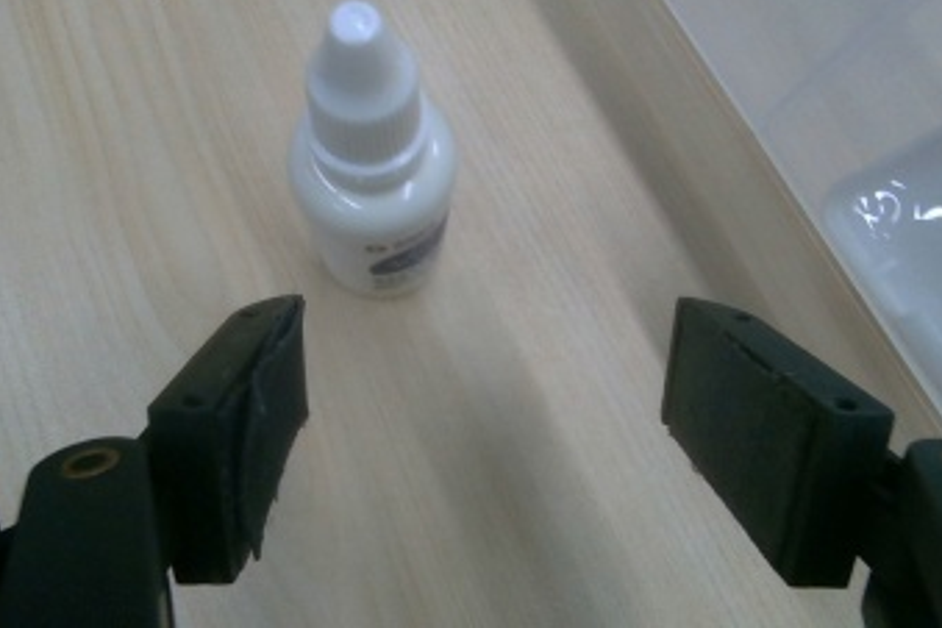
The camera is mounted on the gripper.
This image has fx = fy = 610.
> So how far away from us is the small white cap in this picture in millimeters? A rough figure will do.
86
> So how far away from us is the white bottle in this picture in millimeters? A rough figure will do.
100
> What's the span of the small white cap along its longest direction in millimeters? A rough figure will do.
25
> Can you estimate how wide the small white cap actually is in millimeters? A rough figure will do.
17
> So how far is the small white cap at (362, 68) from the white bottle at (370, 165) in millimeters? A rough figure will do.
18
